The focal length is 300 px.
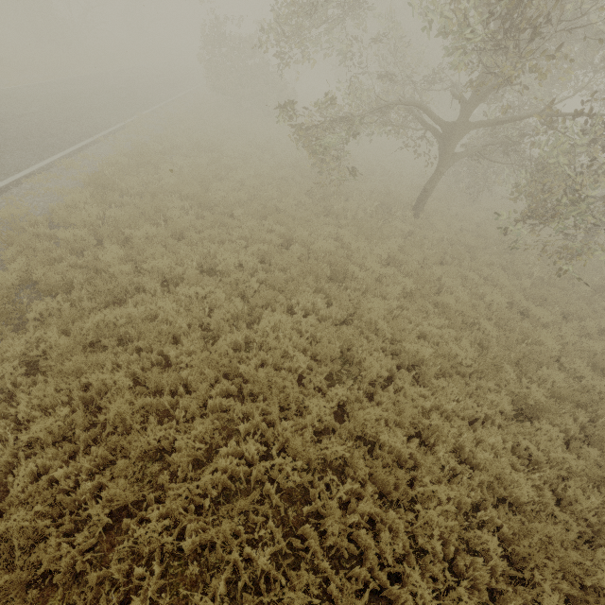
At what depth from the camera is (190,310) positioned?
256 inches

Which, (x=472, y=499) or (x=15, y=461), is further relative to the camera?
(x=472, y=499)

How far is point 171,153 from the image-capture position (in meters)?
14.1

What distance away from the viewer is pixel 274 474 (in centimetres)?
468

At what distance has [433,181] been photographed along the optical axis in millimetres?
12094

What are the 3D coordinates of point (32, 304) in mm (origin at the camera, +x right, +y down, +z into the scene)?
(-5127, 45, 5746)

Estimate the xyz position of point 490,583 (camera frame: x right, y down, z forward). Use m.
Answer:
(2.55, 3.83, 4.12)

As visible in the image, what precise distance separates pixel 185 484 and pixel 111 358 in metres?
2.75

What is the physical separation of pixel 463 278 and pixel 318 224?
5.24 meters

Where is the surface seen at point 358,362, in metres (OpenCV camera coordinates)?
(1.27, 1.35, 6.83)

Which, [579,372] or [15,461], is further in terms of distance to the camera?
[579,372]

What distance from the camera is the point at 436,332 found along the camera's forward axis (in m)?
7.69

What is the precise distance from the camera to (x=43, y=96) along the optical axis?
653 inches

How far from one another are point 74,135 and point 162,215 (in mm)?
7811

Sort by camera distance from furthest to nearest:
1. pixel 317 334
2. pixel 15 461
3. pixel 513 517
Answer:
pixel 317 334 > pixel 513 517 > pixel 15 461

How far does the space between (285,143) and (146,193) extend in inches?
436

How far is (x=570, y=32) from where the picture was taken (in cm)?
610

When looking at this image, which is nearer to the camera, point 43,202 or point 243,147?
point 43,202

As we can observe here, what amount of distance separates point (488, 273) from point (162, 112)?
21.2m

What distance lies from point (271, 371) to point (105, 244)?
5685 millimetres

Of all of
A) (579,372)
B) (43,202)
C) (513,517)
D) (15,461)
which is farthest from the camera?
(43,202)

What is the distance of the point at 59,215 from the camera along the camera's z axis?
8.37 m

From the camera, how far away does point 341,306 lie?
25.3 feet
